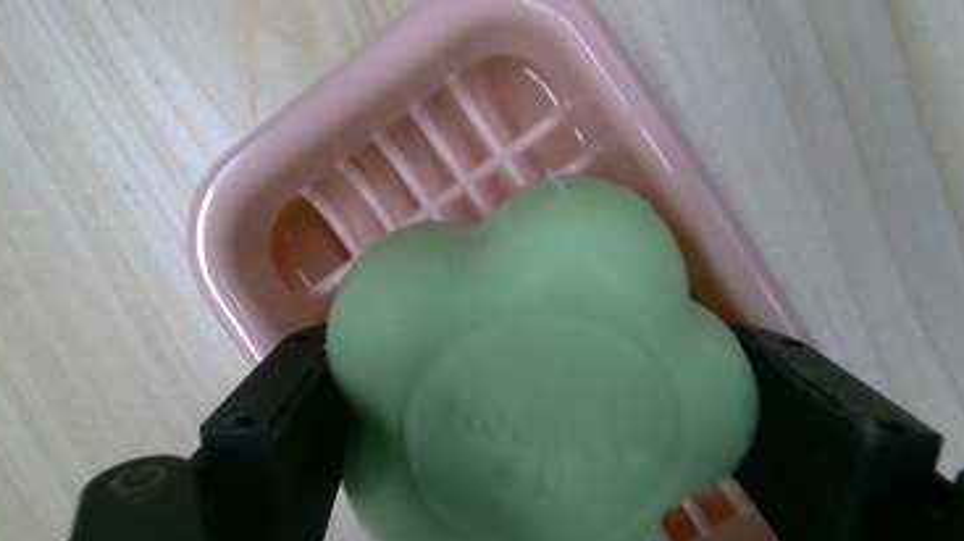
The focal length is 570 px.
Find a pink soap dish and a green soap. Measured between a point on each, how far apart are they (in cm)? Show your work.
Pink soap dish: pixel (495, 95), depth ≈ 11.0 cm
Green soap: pixel (547, 382), depth ≈ 7.0 cm
Gap across the image ≈ 5.1 cm
Depth gap = 11.0 - 7.0 = 4.0 cm
Distance = √(gap across the image² + depth gap²) = √(5.1² + 4.0²) = 6.5 cm
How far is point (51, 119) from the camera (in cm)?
13.4
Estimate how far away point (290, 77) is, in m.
0.129
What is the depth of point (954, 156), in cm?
12.1
